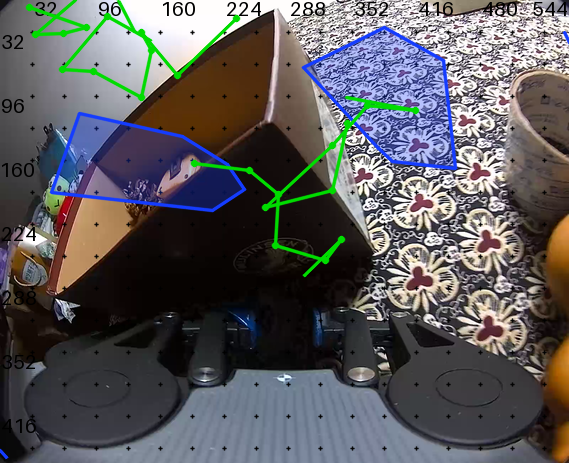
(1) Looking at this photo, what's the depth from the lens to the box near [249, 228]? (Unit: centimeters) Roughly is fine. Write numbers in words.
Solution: Eleven centimetres.
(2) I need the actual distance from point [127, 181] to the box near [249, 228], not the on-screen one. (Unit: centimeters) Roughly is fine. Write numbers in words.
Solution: Thirty-two centimetres.
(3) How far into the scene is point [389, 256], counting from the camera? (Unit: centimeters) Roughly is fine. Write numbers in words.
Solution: Fifteen centimetres.
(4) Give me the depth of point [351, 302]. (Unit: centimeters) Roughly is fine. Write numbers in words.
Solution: Fifteen centimetres.
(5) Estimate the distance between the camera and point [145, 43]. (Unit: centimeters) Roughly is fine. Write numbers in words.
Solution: Forty-four centimetres.
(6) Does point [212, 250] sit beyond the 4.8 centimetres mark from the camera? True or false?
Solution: True.
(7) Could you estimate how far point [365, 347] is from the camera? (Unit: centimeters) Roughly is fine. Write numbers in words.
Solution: Seven centimetres.
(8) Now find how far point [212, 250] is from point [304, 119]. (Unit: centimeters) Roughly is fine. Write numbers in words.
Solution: Seven centimetres.
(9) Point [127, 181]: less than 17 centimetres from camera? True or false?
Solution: False.
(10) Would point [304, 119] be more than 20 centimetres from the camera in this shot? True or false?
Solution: False.
